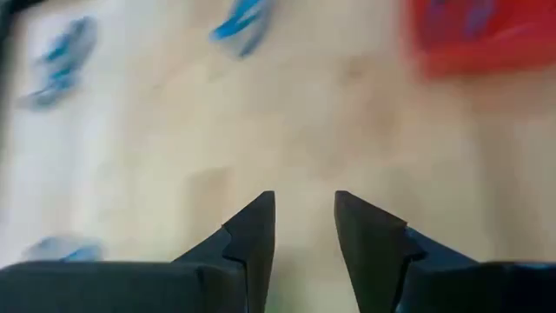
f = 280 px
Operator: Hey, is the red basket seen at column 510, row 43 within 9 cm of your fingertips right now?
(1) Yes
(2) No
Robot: 2
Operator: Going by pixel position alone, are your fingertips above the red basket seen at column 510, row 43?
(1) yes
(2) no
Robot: 2
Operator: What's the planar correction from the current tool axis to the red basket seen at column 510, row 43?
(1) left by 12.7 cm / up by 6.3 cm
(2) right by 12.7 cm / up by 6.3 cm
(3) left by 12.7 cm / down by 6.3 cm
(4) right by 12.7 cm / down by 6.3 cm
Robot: 2
